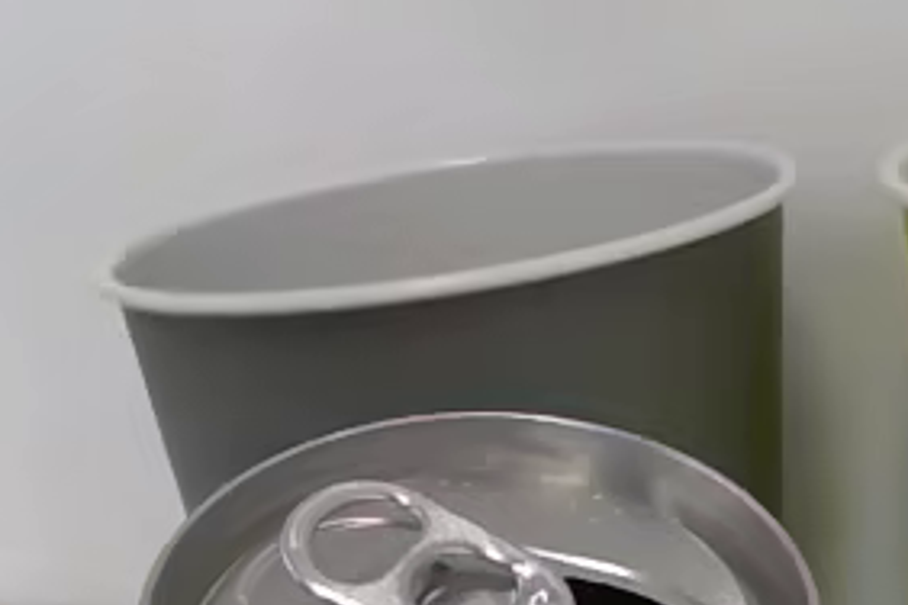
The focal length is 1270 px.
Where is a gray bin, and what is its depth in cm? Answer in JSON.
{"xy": [664, 294], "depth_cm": 29.6}
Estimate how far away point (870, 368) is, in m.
0.45
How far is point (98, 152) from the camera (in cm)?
55.2
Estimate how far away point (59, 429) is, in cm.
60.7
